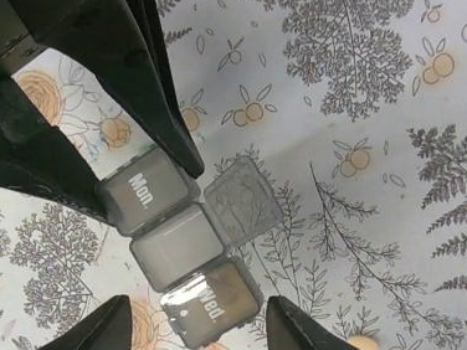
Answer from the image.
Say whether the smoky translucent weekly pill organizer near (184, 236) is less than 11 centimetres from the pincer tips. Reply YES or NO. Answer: YES
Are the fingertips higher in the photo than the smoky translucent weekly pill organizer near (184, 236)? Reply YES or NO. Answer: NO
